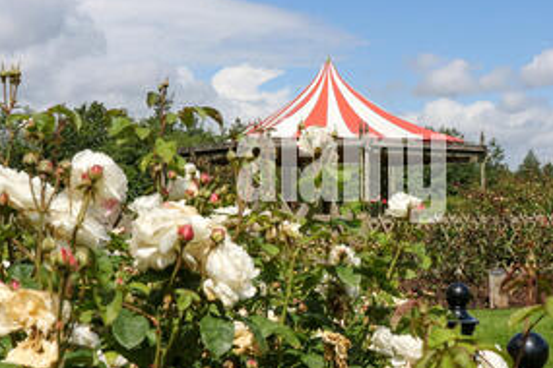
<question>Give an estimate of the overall length of the white rose @ <167, 237>. [centimetres] Leave out the unit.</question>
<answer>9.2</answer>
